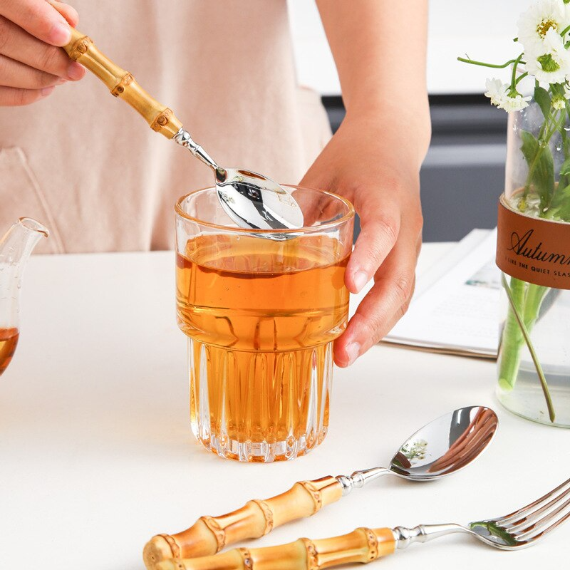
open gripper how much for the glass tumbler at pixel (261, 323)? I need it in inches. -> 2.9 inches.
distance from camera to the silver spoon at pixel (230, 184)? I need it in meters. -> 0.586 meters.
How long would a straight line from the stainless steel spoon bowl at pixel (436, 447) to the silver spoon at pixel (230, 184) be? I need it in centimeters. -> 15.1 centimeters.
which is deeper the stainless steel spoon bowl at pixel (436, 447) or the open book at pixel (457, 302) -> The open book.
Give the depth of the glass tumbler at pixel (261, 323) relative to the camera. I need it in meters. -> 0.549 meters.
